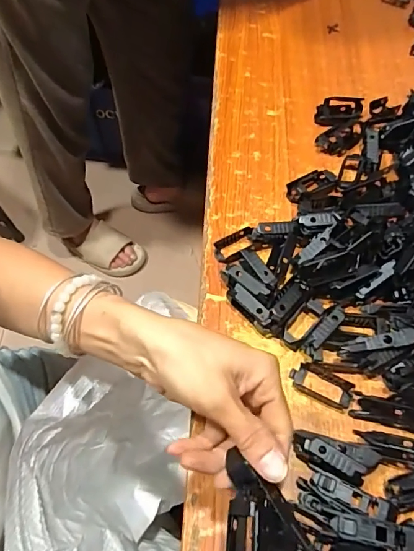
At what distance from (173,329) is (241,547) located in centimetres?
12.1

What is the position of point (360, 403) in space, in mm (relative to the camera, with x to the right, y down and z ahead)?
(125, 105, 348)

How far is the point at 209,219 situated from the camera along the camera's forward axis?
0.445 m

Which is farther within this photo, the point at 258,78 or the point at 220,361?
the point at 258,78

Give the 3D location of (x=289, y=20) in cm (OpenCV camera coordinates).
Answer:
(11.8, -36.8, 61.7)

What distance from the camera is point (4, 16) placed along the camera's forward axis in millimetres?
593

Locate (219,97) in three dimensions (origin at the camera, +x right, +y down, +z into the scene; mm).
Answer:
(16, -224, 538)

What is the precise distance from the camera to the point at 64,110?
28.61 inches

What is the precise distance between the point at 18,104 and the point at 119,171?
53.4cm

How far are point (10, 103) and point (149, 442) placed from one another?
0.629 metres

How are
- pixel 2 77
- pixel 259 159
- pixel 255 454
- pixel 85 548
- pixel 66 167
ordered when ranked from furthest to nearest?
pixel 66 167 > pixel 2 77 > pixel 259 159 > pixel 85 548 > pixel 255 454

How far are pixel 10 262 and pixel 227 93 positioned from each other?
35.0 cm

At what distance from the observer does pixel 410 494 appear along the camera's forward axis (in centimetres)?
30.9

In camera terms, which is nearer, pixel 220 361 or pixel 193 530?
pixel 220 361

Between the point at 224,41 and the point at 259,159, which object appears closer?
the point at 259,159

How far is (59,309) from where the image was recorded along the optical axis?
0.984ft

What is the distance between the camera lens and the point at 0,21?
605mm

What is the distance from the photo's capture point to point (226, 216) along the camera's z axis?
44.6 cm

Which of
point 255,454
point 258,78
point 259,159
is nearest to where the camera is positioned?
point 255,454

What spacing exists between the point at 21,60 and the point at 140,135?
37.1 cm

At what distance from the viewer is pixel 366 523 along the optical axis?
0.283 metres

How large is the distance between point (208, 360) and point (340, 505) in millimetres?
157

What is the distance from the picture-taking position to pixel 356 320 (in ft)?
1.245
